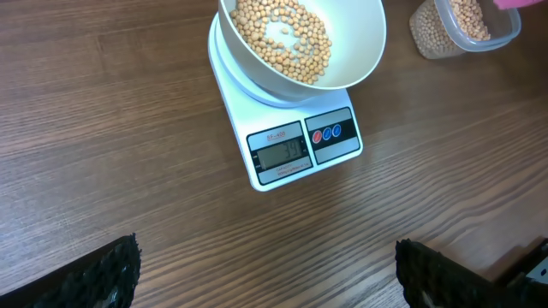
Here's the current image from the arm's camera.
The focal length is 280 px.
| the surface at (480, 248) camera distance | 16.1 inches |
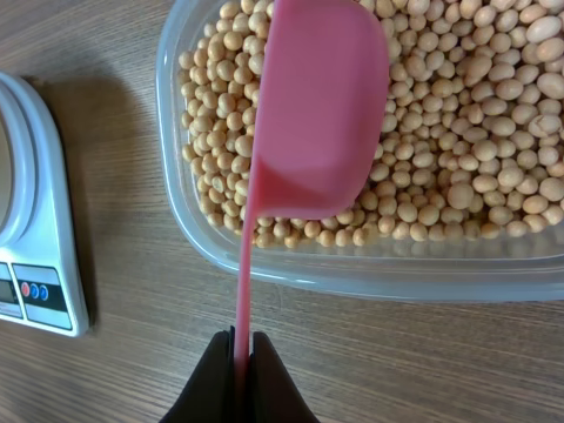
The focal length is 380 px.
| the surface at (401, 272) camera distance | 4.9 inches |
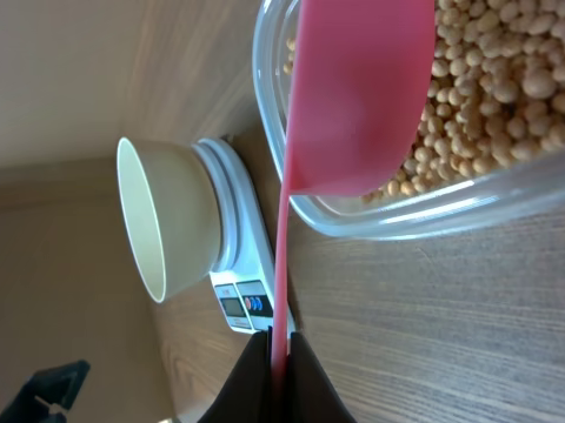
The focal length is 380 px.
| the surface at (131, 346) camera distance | 42.4 inches |
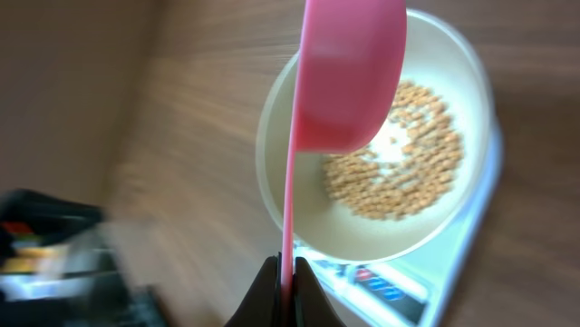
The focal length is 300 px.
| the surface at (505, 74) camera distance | 8.8 inches |
